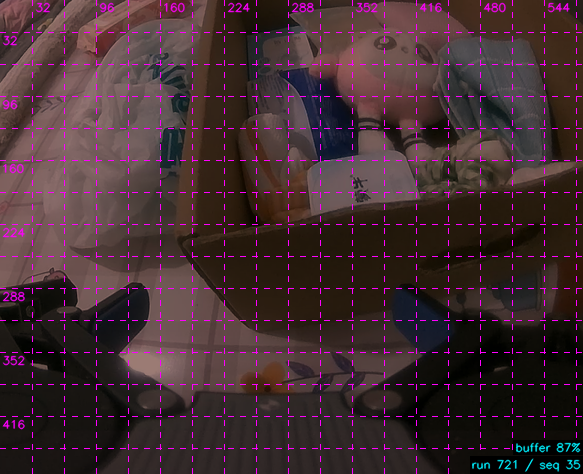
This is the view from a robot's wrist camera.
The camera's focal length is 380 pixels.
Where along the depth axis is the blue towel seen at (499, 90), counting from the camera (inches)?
9.8 in
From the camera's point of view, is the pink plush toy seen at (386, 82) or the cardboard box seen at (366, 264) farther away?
the pink plush toy
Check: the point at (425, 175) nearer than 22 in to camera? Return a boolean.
true
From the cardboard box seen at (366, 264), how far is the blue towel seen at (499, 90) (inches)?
7.4 in
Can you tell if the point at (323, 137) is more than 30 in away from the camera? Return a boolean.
false
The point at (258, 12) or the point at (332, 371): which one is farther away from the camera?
the point at (258, 12)
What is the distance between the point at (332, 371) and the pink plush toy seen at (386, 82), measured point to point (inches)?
8.1 in
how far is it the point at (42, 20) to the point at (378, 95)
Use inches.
37.7 in
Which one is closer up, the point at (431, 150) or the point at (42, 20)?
the point at (431, 150)
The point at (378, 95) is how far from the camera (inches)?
10.7 in
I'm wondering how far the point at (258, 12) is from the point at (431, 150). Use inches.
11.3 in
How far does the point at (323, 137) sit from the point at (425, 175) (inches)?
3.1 in
